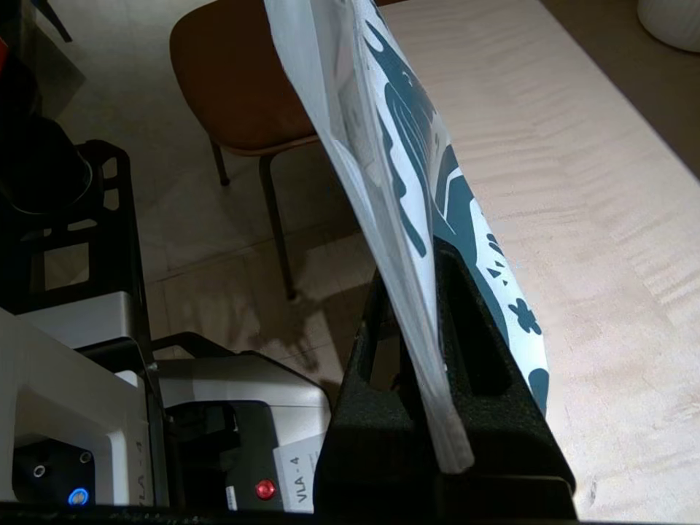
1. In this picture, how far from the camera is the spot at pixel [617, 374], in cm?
About 24.2 cm.
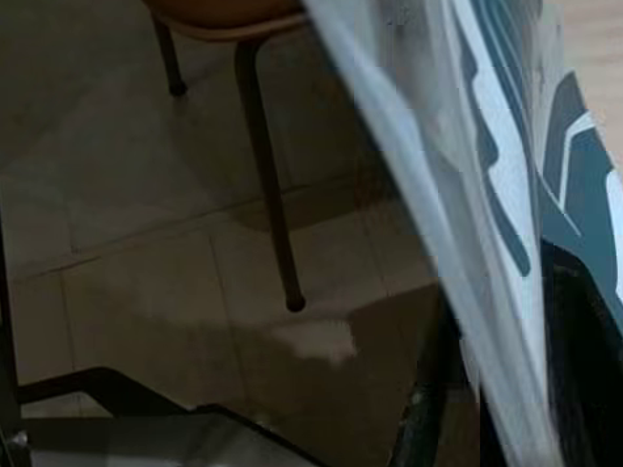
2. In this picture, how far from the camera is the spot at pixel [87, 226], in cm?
About 127.4 cm.
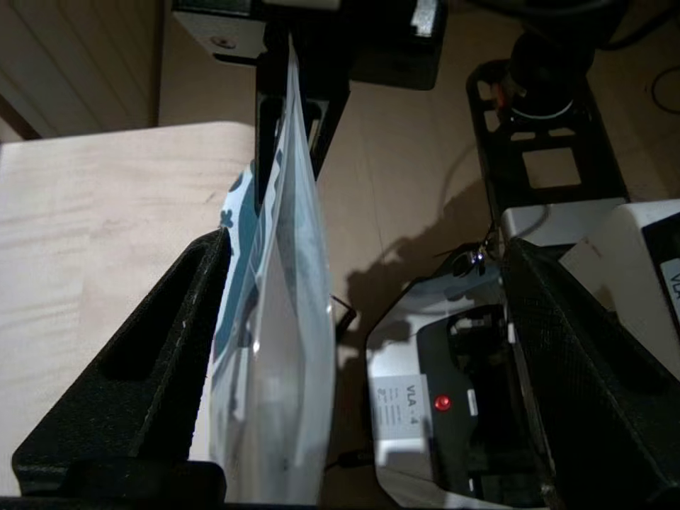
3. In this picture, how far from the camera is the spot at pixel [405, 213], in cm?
About 121.3 cm.
